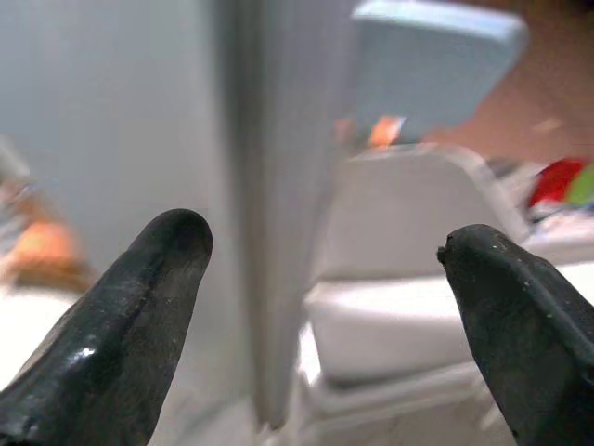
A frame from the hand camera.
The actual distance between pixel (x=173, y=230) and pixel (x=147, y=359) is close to 1 inch.
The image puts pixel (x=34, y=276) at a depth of 34 inches.
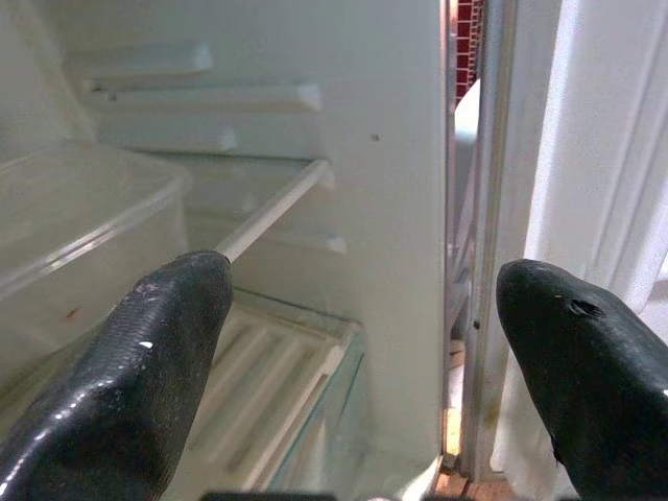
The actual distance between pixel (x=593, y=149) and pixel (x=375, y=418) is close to 16 inches.
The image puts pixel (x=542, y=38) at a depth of 8 inches.
